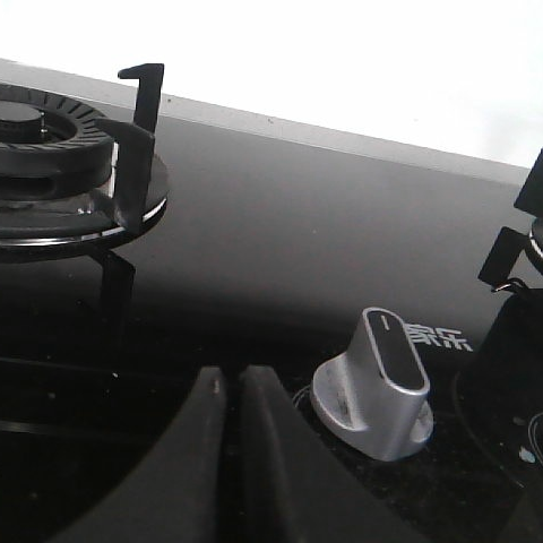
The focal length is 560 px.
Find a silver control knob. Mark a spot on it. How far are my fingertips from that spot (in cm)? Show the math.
Where the fingertips would meet: at (236, 407), depth: about 11.6 cm
Silver control knob: at (369, 390), depth: about 17.6 cm
Forward = object depth - fingertip depth = 17.6 - 11.6 = 6.0 cm
Right of the fingertips: about 4.2 cm
Down from the fingertips: about 1.2 cm
Distance = sqrt(forward^2 + right^2 + down^2) = sqrt(6.0^2 + 4.2^2 + 1.2^2) = 7.4 cm
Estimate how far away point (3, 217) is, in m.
0.267
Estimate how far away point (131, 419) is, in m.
0.187
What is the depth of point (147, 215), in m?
0.313
